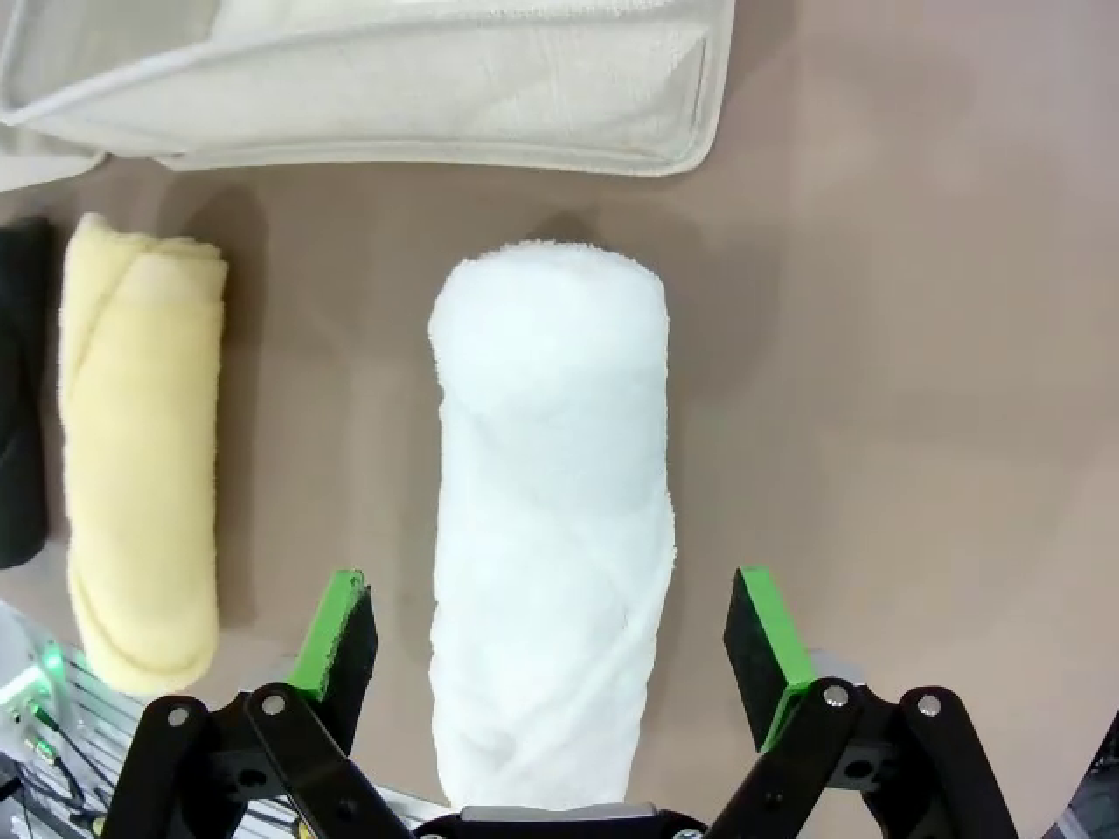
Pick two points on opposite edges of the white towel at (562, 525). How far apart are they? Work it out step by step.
Physical size ≈ 7.6 cm
Edge pixels: (437, 525), (674, 525)
Apparent size = 674 − 437 = 237 px
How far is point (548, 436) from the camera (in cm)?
17.7
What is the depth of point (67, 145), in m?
0.248
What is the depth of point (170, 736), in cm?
7.5
